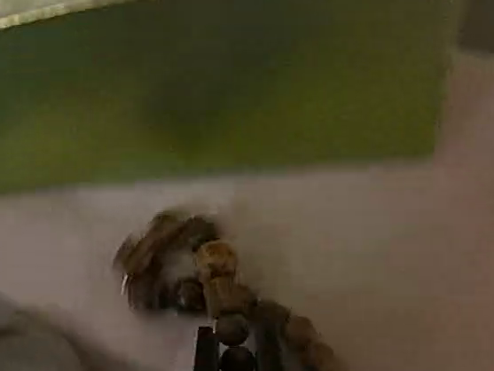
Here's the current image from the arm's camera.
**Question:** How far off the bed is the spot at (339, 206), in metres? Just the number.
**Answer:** 0.000

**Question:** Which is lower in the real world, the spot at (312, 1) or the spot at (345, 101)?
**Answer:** spot at (345, 101)

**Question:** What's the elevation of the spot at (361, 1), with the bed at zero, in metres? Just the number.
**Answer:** 0.062

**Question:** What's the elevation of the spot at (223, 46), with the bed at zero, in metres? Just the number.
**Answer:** 0.054

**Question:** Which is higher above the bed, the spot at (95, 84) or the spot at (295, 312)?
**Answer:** spot at (95, 84)

